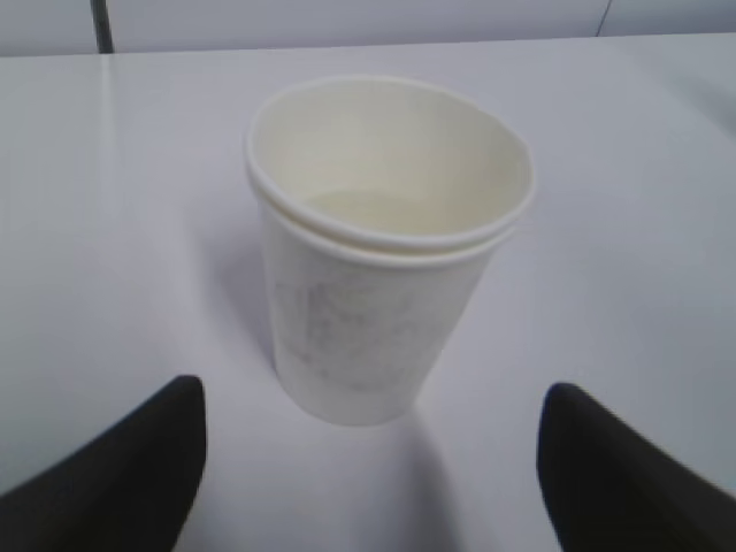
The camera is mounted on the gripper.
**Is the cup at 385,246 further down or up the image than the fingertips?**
up

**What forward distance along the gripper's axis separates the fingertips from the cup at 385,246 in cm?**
0.7

